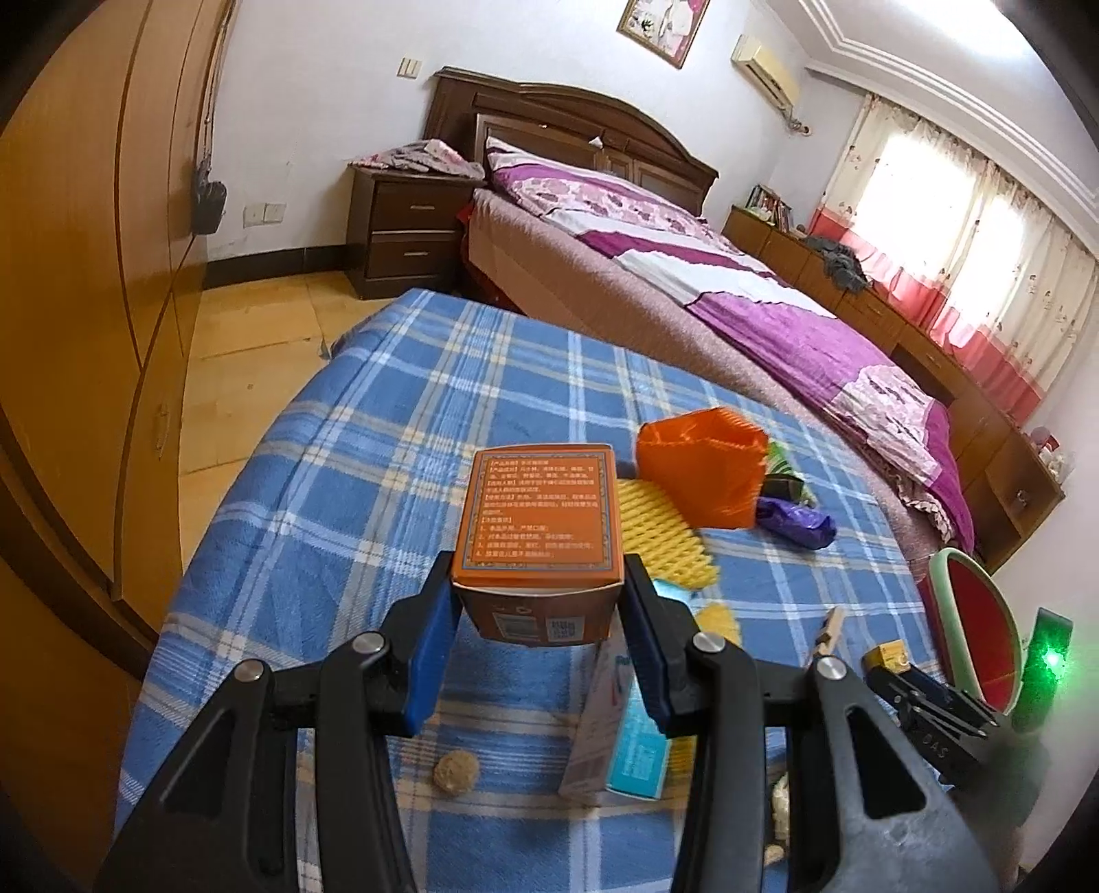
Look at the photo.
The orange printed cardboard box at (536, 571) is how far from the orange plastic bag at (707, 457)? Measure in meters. Looks like 0.157 m.
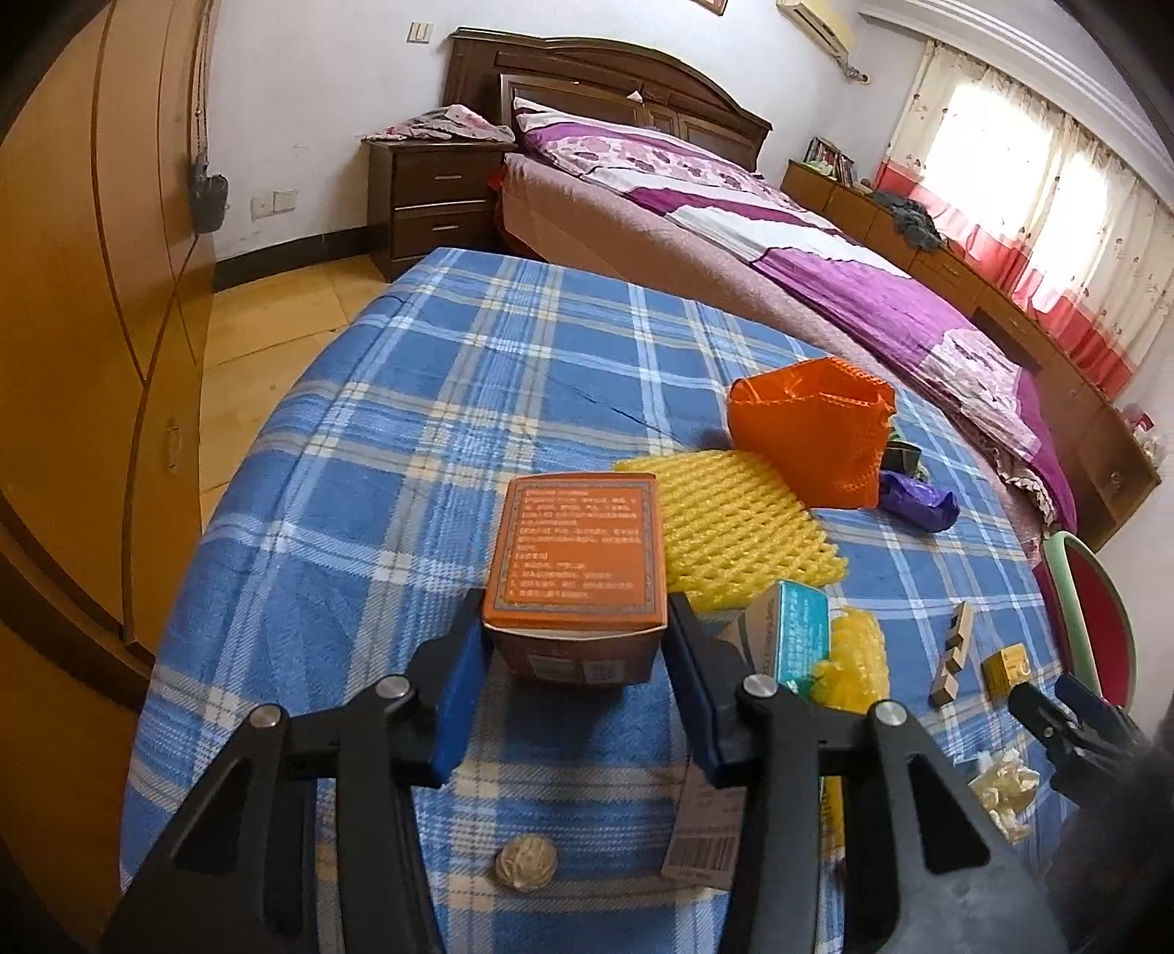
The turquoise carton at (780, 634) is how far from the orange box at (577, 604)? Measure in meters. Looks like 0.056 m.
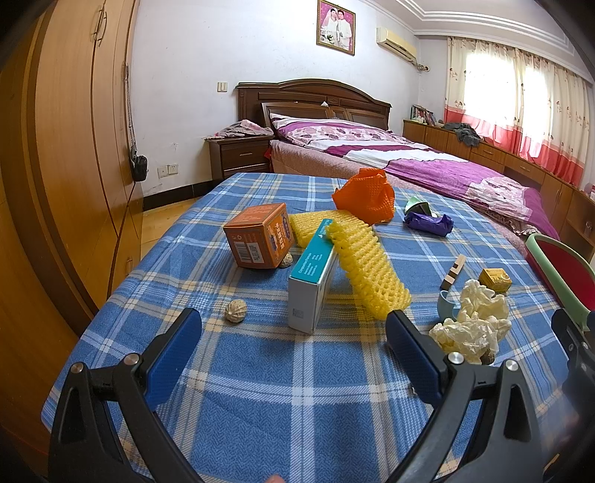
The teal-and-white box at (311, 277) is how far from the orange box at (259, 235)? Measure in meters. Looks like 0.071 m.
